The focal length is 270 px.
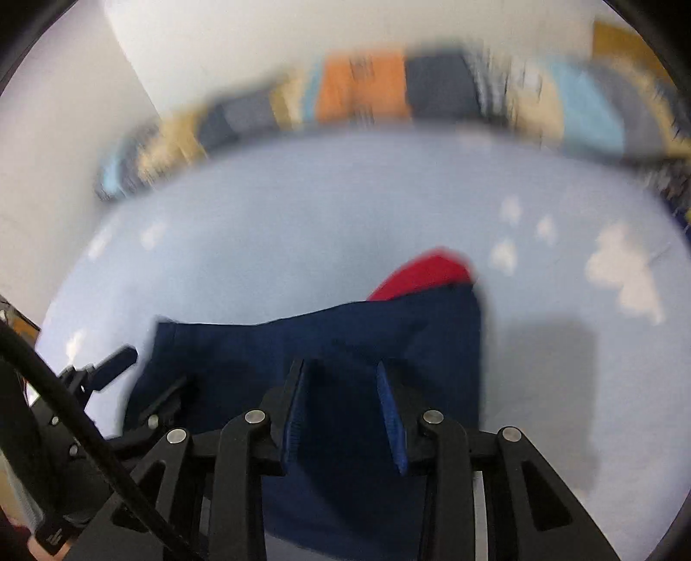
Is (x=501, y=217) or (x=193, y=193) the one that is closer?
(x=501, y=217)

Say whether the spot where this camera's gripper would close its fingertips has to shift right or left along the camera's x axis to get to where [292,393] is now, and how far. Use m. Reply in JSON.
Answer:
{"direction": "left", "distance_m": 0.019}

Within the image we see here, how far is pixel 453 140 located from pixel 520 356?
13.26 inches

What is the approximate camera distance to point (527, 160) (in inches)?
10.76

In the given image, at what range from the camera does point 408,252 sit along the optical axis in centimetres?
23.1

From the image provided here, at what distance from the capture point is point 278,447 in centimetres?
6.7

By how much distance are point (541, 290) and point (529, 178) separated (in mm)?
181

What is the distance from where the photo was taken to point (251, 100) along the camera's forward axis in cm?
40.2

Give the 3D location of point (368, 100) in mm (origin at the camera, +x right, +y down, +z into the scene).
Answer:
(45, -331, 358)

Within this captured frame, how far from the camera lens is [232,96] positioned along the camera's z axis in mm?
421

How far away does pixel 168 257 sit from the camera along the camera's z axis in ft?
1.086

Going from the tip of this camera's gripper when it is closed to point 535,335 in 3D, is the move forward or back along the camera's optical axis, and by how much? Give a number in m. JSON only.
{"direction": "forward", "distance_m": 0.028}

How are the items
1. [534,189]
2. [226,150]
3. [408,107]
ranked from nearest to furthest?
[534,189] → [408,107] → [226,150]

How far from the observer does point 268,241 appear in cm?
28.6

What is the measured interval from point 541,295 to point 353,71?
0.471 m

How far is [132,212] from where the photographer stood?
1.727 ft

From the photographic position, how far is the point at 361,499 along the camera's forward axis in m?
0.117

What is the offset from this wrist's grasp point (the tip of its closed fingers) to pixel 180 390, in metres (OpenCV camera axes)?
(-0.103, 0.023, 0.009)

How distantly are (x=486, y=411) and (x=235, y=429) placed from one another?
15.0 centimetres

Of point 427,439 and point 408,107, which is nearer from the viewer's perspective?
point 427,439

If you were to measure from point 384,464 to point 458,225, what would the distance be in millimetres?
217

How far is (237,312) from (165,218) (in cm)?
34.4

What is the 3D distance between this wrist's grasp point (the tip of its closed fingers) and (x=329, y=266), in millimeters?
132

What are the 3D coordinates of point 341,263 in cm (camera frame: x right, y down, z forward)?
(0.0, -3.1, 24.3)

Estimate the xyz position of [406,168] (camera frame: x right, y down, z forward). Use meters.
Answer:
(0.085, -0.166, 0.309)

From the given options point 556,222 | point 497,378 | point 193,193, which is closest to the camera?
point 497,378

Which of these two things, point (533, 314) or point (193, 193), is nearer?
point (533, 314)
